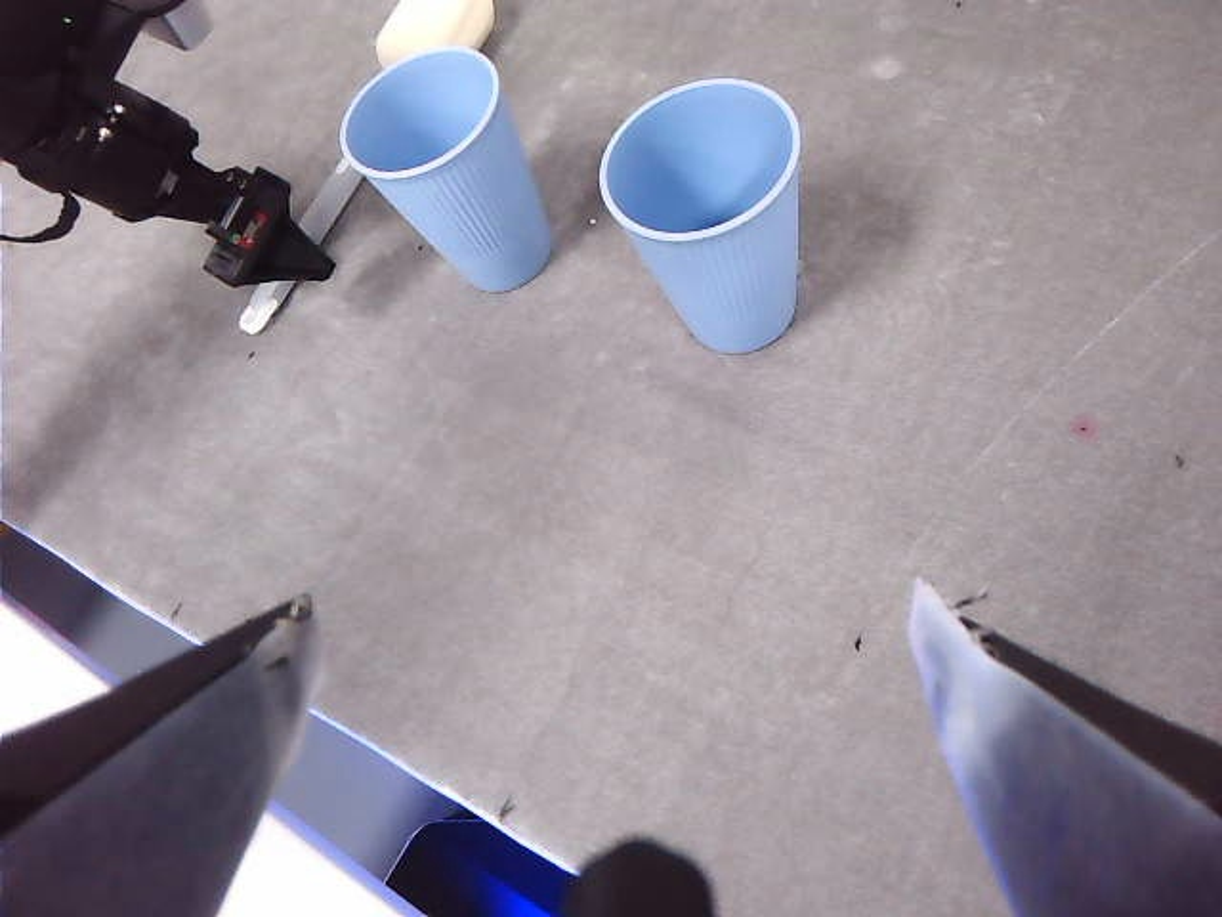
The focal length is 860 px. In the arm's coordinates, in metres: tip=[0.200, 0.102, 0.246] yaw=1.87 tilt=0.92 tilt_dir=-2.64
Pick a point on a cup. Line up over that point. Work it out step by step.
Cup: at (430, 134)
Where the gripper would land: (770, 823)
Offset right in the image ~ -0.143 m
Offset up in the image ~ 0.324 m
Image right, in the arm's axes = (cos(yaw), sin(yaw)) = (cos(1.87), sin(1.87)) = (-0.295, 0.956)
Image up, in the arm's axes = (-sin(yaw), cos(yaw)) = (-0.956, -0.295)
Move = offset right * image right + offset up * image up = -0.143 * (-0.295, 0.956) + 0.324 * (-0.956, -0.295) = (-0.268, -0.232) m
Target = tip + move = (0.200, 0.102) + (-0.268, -0.232) = (-0.068, -0.130) m
Distance to move = sqrt((-0.268)**2 + (-0.232)**2) = 0.354 m
Lined up already (within 0.02 m)? 0.354 >= 0.02, so no
